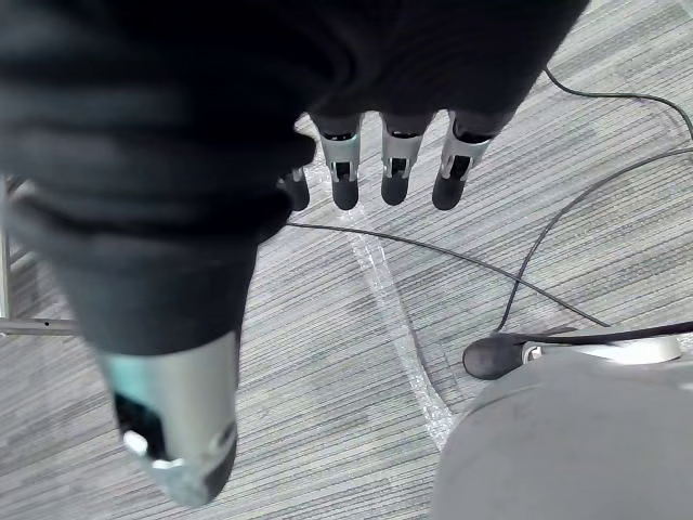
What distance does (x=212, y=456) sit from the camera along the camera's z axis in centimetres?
6.9

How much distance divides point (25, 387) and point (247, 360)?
0.681m

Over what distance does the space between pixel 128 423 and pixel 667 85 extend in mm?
852

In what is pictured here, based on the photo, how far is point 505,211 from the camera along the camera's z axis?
1.984ft

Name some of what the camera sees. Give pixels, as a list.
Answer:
- clear plastic strip [403, 337]

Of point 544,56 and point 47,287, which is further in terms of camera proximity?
point 47,287

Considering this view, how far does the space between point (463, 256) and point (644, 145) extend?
34.4cm

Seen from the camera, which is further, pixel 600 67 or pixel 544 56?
pixel 600 67

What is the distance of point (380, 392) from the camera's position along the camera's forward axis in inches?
24.80

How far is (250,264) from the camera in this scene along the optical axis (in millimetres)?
64

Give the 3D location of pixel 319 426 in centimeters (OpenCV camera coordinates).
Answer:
(-3.5, 30.7, 65.2)

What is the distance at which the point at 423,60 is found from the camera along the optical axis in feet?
0.229

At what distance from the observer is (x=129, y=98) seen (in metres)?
0.042

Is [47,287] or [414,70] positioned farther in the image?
[47,287]

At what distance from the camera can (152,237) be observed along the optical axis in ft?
0.163

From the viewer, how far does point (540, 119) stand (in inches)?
23.96

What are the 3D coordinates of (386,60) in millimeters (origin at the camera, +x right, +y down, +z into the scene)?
(10, -44, 67)

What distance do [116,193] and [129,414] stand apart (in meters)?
0.042
